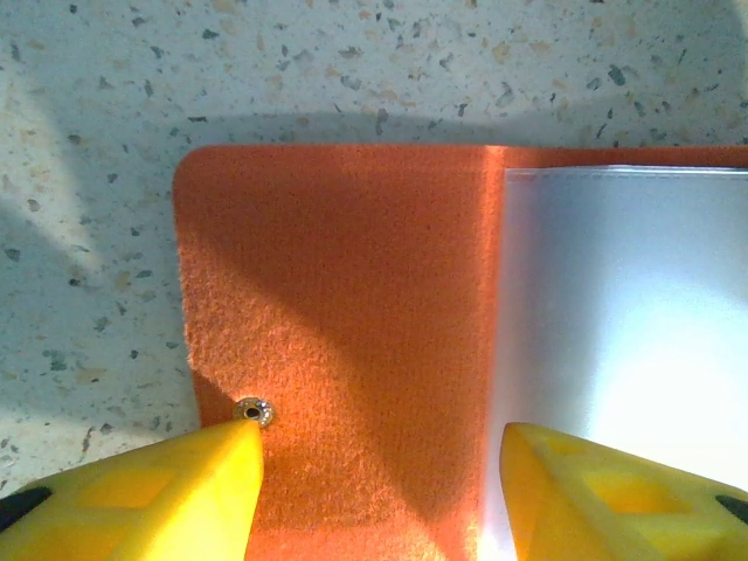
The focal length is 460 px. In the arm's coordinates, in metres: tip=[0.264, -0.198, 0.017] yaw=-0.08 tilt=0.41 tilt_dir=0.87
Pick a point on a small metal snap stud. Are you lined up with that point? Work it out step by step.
Small metal snap stud: at (251, 410)
Spot straight below the gripper: (379, 446)
Gap right in the picture ≈ -0.025 m
Gap up in the picture ≈ 0.009 m
Picture right, in the arm's axes = (cos(yaw), sin(yaw)) = (cos(-0.08), sin(-0.08)) = (0.997, -0.080)
Picture up, in the arm's axes = (-sin(yaw), cos(yaw)) = (0.080, 0.997)
Move = gap right × picture right + gap up × picture up = -0.025 × (0.997, -0.080) + 0.009 × (0.080, 0.997) = (-0.024, 0.011) m
New position = tip + move = (0.264, -0.198) + (-0.024, 0.011) = (0.240, -0.187) m
Distance to move = √((-0.024)² + 0.011²) = 0.026 m
Lined up (within 0.02 m)? 0.026 ≥ 0.02, so no
